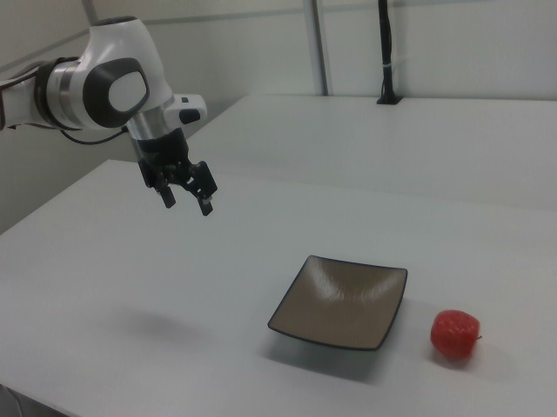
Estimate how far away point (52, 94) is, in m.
0.731
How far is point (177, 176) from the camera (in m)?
0.898
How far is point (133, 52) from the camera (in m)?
0.762
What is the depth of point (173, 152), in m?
0.867
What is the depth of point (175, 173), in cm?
89.9
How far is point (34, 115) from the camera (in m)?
0.758
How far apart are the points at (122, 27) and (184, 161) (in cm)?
23.3
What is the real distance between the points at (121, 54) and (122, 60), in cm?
0.9
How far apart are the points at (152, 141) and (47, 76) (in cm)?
18.4
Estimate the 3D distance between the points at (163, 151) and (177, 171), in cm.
5.2
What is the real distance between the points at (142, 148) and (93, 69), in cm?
18.1
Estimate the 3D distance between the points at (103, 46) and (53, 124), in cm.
13.8
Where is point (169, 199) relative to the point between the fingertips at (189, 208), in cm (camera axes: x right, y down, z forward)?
-4.0, -1.8, 1.4
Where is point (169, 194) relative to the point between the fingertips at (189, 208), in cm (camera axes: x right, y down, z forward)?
-3.9, -2.7, 1.2
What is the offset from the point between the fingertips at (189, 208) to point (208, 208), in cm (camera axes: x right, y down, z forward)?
4.1, 0.0, -4.1
